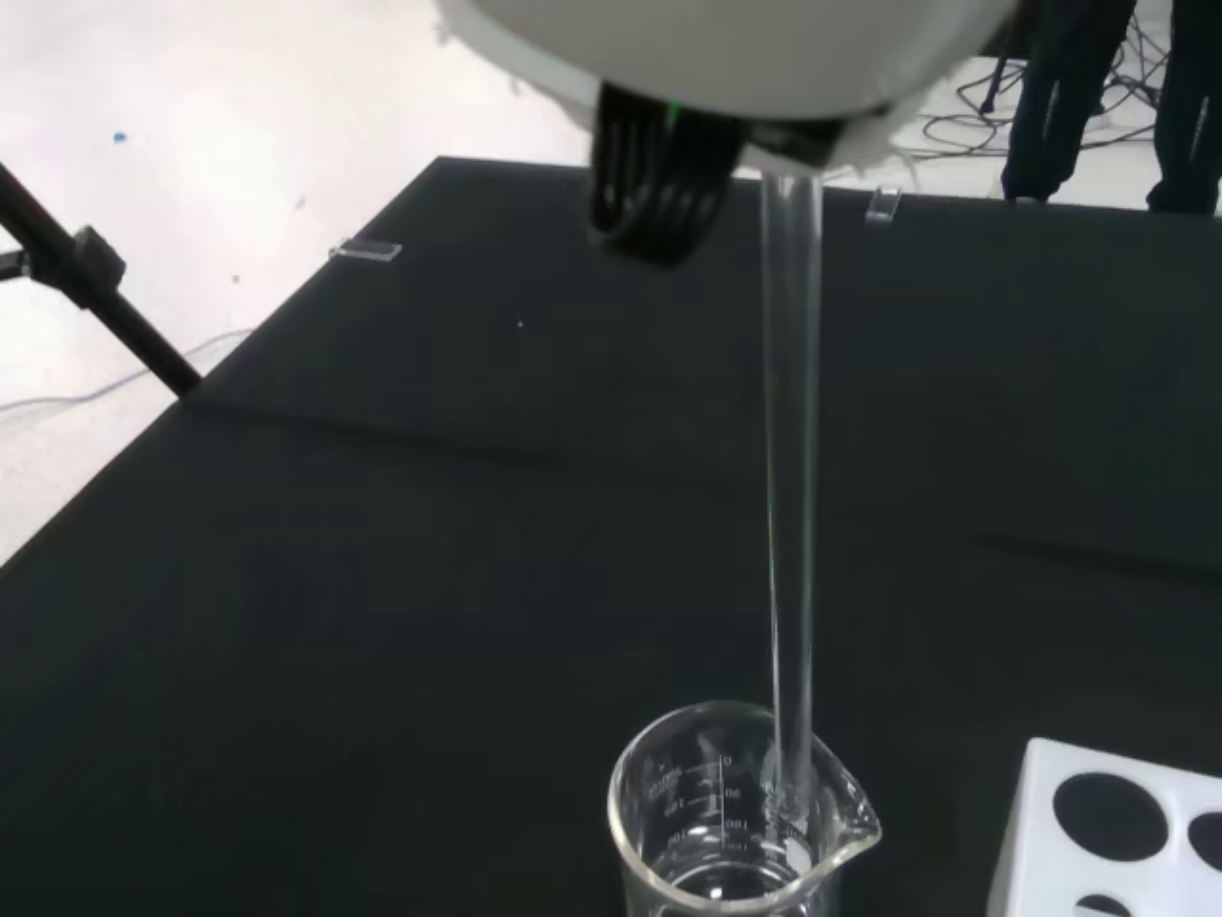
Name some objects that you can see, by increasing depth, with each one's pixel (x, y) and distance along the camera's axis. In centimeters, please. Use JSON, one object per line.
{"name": "white rack with holes", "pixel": [1091, 833], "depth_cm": 32.2}
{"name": "clear glass beaker", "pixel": [695, 824], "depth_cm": 37.9}
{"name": "black tripod", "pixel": [83, 266], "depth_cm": 64.3}
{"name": "clear plastic clip", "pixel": [884, 203], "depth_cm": 78.9}
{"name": "clear plastic clip", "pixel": [367, 249], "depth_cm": 79.5}

